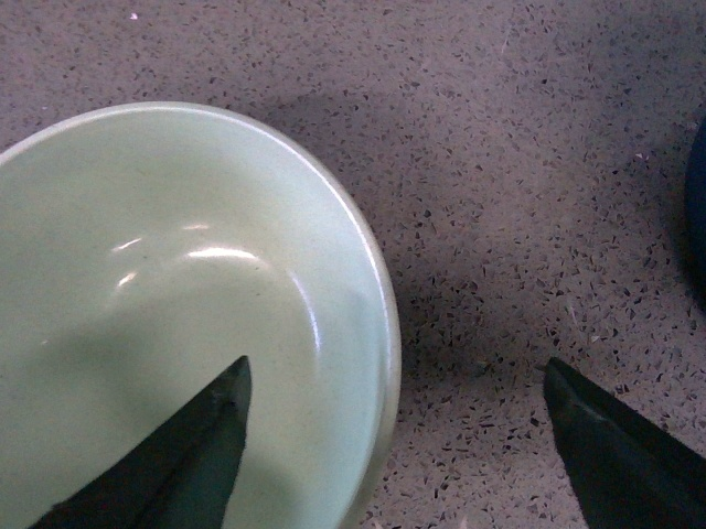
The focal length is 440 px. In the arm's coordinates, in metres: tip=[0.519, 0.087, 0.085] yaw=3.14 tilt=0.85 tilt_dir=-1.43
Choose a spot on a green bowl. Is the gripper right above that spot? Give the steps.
Green bowl: at (178, 241)
Going straight down, the gripper lands at: (387, 368)
Error right in the picture ~ -0.070 m
Error up in the picture ~ 0.044 m
Picture right, in the arm's axes = (cos(yaw), sin(yaw)) = (cos(3.14), sin(3.14)) = (-1.000, 0.002)
Picture up, in the arm's axes = (-sin(yaw), cos(yaw)) = (-0.002, -1.000)
Move = error right * picture right + error up * picture up = -0.070 * (-1.000, 0.002) + 0.044 * (-0.002, -1.000) = (0.070, -0.044) m
Target = tip + move = (0.519, 0.087) + (0.070, -0.044) = (0.589, 0.043) m
Length of the move = sqrt(0.070**2 + (-0.044)**2) = 0.083 m
Lined up (within 0.02 m)? 0.083 >= 0.02, so no
